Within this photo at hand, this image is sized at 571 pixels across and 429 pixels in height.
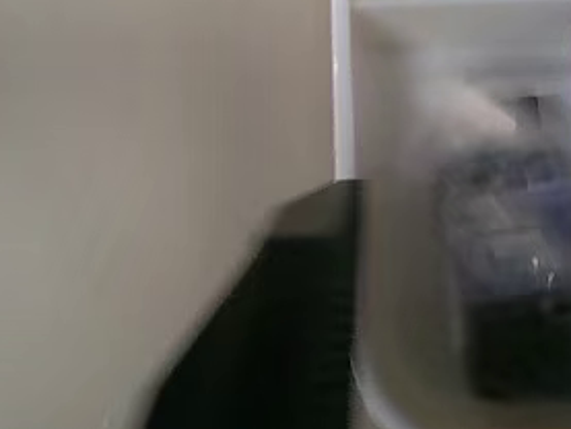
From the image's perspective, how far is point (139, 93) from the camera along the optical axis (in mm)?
134

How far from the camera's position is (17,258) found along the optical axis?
13.3 centimetres

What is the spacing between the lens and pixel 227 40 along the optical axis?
133 mm

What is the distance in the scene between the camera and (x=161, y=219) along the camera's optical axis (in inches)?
5.09

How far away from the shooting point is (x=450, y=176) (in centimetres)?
11.3

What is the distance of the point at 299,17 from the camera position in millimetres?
132

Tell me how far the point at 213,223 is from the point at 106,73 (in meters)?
0.032

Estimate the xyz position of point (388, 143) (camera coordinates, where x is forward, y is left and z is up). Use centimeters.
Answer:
(11.8, -1.5, 1.0)

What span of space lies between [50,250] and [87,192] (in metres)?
0.010

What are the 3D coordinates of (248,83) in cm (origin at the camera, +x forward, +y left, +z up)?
(13.1, 0.6, 2.1)

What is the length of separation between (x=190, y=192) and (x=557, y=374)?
61mm

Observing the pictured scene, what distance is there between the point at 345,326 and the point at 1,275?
71mm

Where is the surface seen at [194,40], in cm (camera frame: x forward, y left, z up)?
(13.5, 1.5, 2.9)

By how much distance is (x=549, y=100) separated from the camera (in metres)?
0.113

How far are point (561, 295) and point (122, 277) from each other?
6.5 centimetres

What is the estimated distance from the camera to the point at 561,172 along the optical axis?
4.33 inches

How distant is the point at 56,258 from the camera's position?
0.431ft
